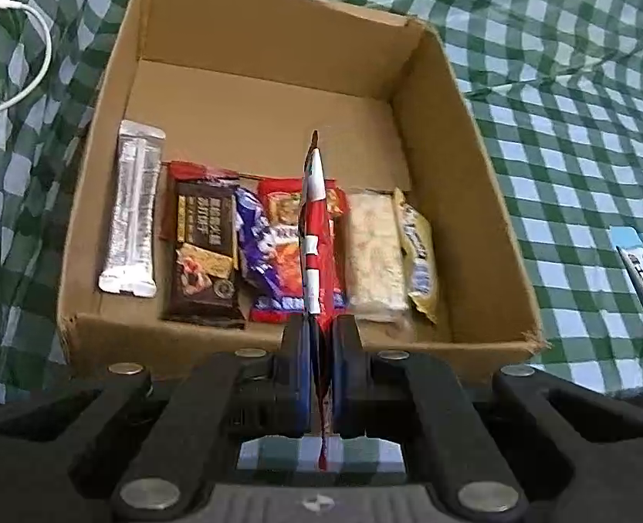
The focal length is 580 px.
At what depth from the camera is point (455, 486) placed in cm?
6.4

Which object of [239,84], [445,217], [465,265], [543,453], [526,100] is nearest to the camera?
[543,453]

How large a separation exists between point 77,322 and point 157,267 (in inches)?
5.59

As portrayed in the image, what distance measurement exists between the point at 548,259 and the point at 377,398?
0.499 meters

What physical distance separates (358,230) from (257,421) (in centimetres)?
34.3

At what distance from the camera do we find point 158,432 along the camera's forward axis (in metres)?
0.076

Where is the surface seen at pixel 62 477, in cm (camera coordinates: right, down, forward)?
(-3.1, 2.7, 6.2)

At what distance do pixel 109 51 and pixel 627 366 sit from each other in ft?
1.992

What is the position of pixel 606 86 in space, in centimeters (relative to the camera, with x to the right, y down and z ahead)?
(44.4, -26.0, 78.2)

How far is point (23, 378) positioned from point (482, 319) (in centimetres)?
31.9

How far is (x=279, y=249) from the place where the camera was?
42.4cm

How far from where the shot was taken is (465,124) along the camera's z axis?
0.443m

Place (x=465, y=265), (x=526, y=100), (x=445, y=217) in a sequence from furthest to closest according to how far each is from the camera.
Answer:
1. (x=526, y=100)
2. (x=445, y=217)
3. (x=465, y=265)

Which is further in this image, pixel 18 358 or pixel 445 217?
pixel 445 217

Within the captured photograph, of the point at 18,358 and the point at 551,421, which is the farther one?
the point at 18,358

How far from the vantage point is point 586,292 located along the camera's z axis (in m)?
0.534

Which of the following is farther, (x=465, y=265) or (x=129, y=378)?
(x=465, y=265)

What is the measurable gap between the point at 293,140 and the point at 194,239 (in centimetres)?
16.4

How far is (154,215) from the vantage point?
16.39 inches

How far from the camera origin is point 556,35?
0.743 m

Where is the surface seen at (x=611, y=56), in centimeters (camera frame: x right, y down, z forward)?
(45.8, -30.9, 77.7)

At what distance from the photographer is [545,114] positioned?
0.690 m

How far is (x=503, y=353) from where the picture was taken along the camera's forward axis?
322mm
